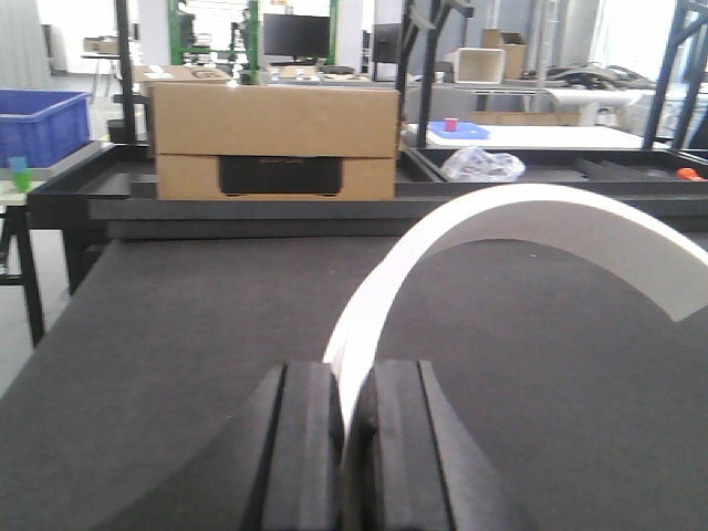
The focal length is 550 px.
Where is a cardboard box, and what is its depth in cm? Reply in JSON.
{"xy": [278, 137], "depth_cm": 104.1}
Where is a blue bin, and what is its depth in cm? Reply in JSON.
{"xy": [39, 124], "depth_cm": 155.3}
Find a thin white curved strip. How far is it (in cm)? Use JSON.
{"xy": [531, 216], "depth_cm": 16.6}
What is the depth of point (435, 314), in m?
0.816
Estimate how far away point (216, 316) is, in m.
0.789
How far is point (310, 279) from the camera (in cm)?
91.8
